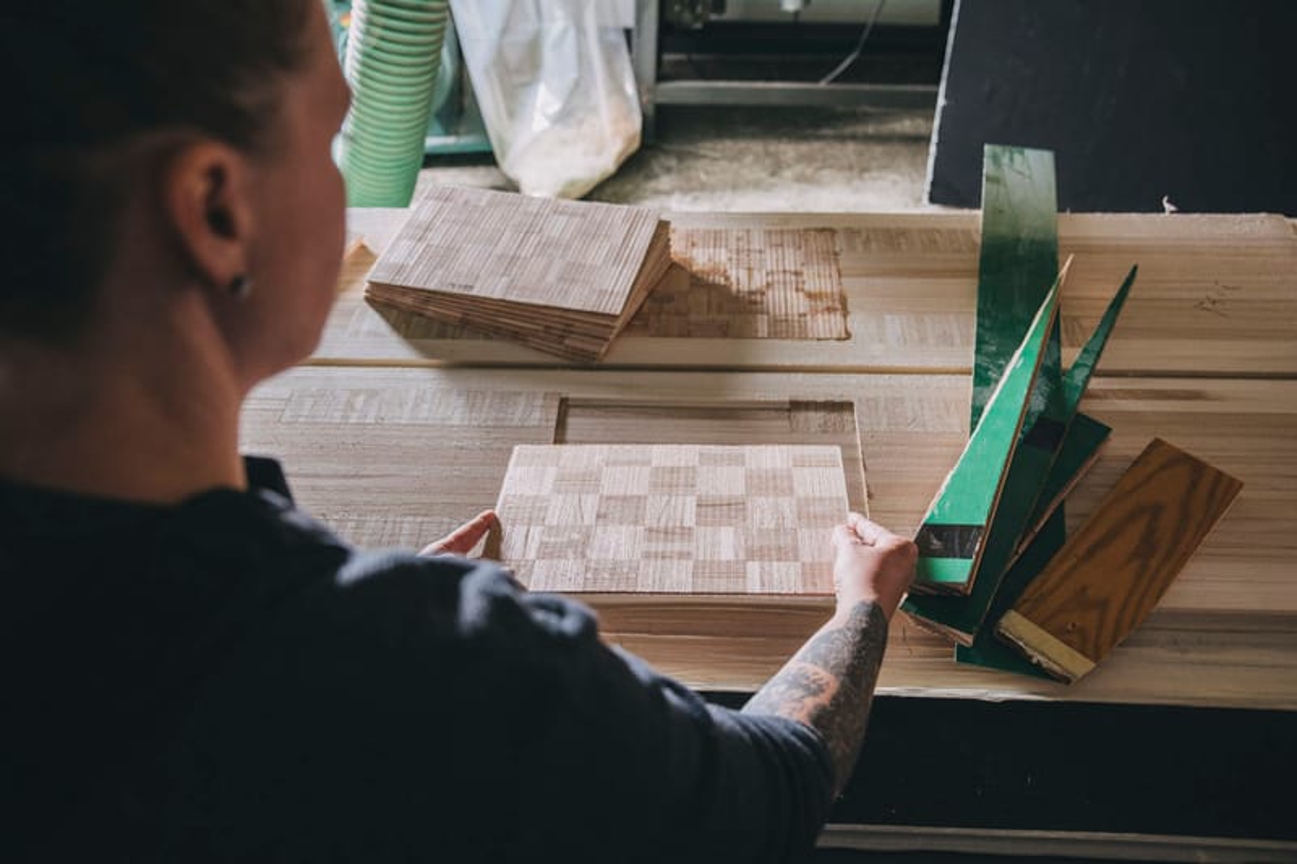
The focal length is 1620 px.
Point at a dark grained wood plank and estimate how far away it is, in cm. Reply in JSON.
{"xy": [1119, 561], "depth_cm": 161.4}
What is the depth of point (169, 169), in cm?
106.2
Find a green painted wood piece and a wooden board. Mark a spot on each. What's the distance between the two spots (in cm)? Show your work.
Green painted wood piece: at (1009, 504), depth ≈ 164.8 cm
Wooden board: at (672, 519), depth ≈ 164.2 cm
Offset across the image ≈ 34.4 cm
Depth offset = 164.8 - 164.2 = 0.6 cm
Total distance = √(offset across the image² + depth offset²) = √(34.4² + 0.6²) = 34.4 cm
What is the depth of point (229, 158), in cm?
108.9
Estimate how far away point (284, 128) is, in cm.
113.4
